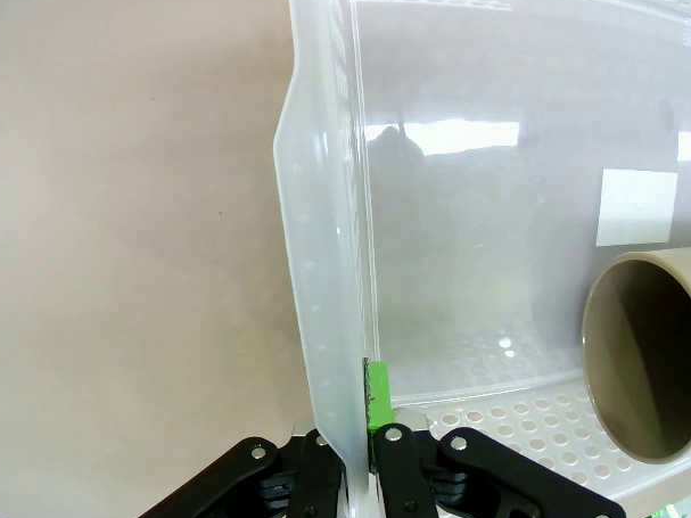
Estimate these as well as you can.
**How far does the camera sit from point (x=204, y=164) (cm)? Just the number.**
16.5

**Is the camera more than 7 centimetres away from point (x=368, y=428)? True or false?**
true

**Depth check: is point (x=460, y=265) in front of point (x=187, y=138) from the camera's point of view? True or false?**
false

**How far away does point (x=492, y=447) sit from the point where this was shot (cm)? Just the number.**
9.0

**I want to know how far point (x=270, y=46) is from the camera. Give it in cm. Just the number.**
15.3

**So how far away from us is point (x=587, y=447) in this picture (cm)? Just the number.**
17.8

